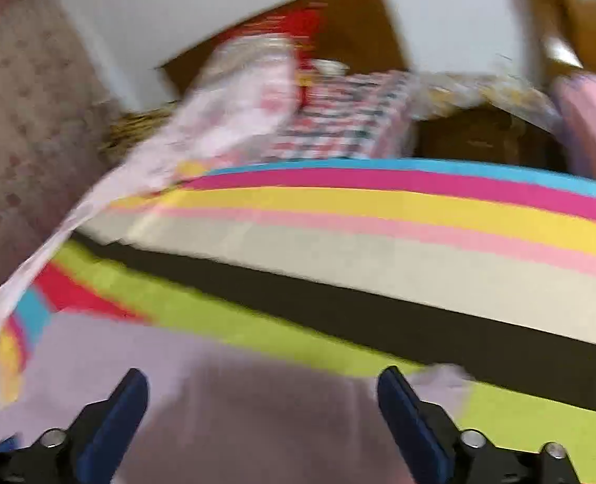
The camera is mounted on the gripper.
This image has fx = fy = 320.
[request] Work out how far the surface at (416,338) is from the camera's viewpoint. Answer in mm. A rough figure will do.
[reply] About 201 millimeters
[request] Tell me the distance from the viewpoint to the surface at (161,58). Answer in mm. A rough figure will do.
[reply] About 1729 millimeters
[request] From where this photo was taken, how far away is the surface at (106,65)? Answer in mm. A rough figure will do.
[reply] About 1813 millimeters
[request] What's the z-distance of the surface at (300,84) from the camera? Answer in mm. A rough figure will do.
[reply] About 1134 millimeters
[request] What's the depth to the surface at (493,114)? Answer in mm. A rough figure will do.
[reply] About 871 millimeters
[request] Quick sanity check: the surface at (16,111) more than 800 millimeters out from the camera?
[reply] Yes
